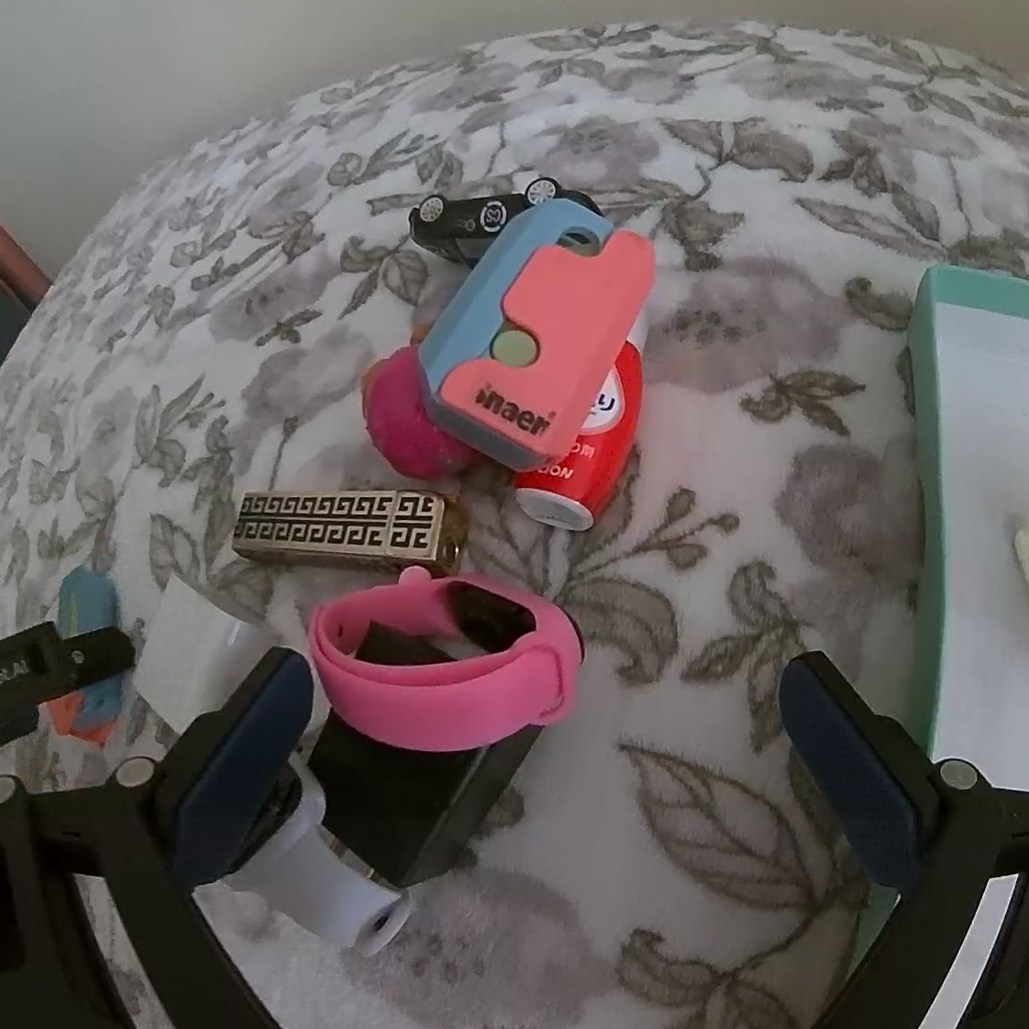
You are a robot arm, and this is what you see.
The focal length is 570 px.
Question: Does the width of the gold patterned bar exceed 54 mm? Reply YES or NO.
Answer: NO.

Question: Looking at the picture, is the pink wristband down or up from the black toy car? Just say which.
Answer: Down.

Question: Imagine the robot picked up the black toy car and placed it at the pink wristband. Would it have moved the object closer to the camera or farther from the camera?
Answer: Closer.

